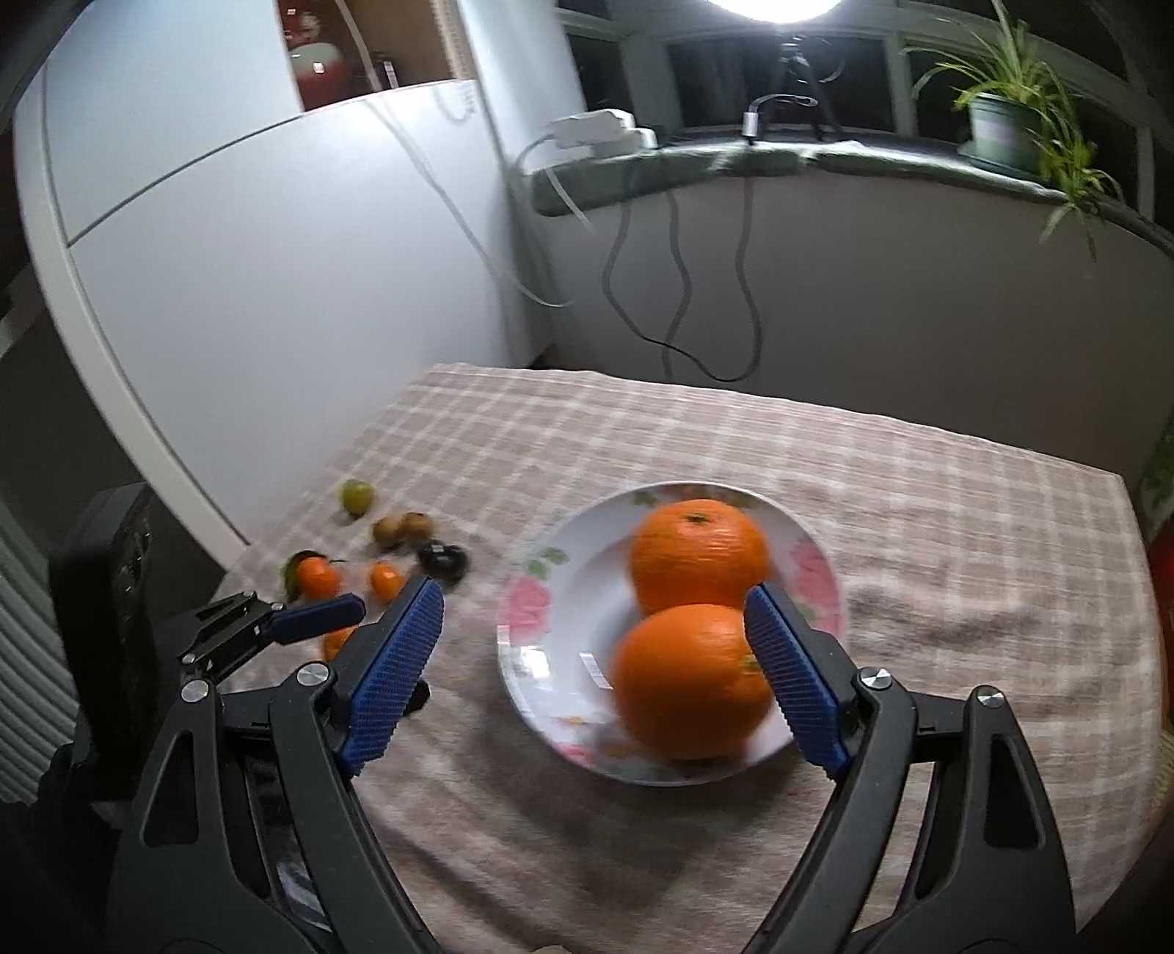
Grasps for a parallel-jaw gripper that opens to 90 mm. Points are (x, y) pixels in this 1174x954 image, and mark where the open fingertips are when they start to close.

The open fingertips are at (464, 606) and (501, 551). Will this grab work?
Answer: No

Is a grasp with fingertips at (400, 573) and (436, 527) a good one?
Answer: No

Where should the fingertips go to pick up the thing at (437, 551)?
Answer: [[430, 585], [463, 543]]

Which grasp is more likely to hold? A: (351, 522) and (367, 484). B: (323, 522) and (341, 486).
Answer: A

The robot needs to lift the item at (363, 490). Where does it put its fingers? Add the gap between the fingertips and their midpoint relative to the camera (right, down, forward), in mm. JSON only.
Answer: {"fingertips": [[336, 507], [384, 495]], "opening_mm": 58, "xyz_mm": [-216, 36, 386]}

